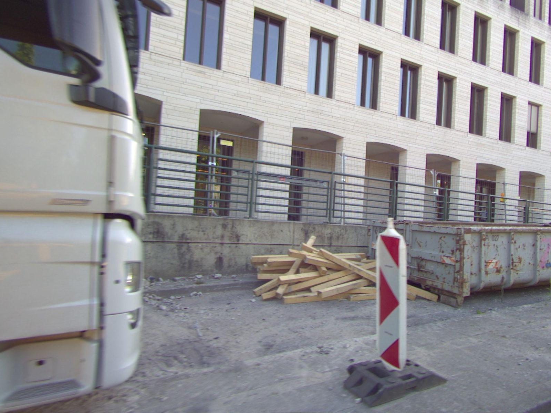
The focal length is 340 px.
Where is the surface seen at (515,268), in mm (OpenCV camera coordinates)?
(4320, 1082, 5816)

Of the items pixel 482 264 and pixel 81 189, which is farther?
pixel 482 264

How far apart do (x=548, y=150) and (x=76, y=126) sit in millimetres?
25501

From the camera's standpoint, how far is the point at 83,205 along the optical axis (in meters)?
2.10

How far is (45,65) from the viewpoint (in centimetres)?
199

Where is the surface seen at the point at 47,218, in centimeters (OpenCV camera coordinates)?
(-133, 7, 207)

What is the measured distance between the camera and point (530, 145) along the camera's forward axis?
19.6 metres

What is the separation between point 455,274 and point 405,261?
46.0 inches

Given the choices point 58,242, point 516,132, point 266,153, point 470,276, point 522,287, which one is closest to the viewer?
point 58,242

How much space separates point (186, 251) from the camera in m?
6.55

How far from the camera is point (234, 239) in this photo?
6.93 metres

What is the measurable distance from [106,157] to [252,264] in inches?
189

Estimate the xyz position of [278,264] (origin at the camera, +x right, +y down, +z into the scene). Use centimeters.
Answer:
(6, 108, 654)

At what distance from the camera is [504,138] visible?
18896mm

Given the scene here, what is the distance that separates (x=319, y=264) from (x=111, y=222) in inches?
176

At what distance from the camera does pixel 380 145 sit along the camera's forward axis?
53.7 ft

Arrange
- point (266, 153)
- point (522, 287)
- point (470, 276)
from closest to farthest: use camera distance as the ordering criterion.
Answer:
1. point (470, 276)
2. point (522, 287)
3. point (266, 153)

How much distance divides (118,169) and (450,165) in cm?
1845

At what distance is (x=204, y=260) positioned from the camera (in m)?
6.72

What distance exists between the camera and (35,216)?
6.67 feet

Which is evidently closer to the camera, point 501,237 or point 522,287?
point 501,237

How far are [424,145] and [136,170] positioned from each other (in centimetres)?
1630

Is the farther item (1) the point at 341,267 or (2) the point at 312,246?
(2) the point at 312,246
